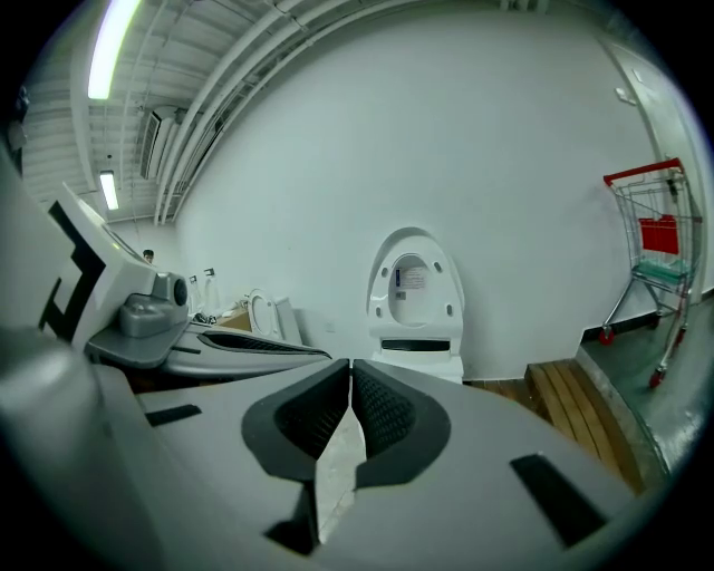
How far is the seat at (x=415, y=293) to the point at (x=308, y=274)?
Around 74 centimetres

the point at (x=451, y=228) further than 100 centimetres from cam
Yes or no?
No

Nearer to camera: the seat at (x=415, y=293), or the point at (x=308, y=274)?
The seat at (x=415, y=293)

checking depth order, the point at (x=384, y=260) or the point at (x=296, y=289) nearer the camera?
The point at (x=384, y=260)

Range to the point at (x=205, y=305)?
Around 168 centimetres

Is the camera more than 50 centimetres away from the point at (x=318, y=299)? Yes or no?
Yes

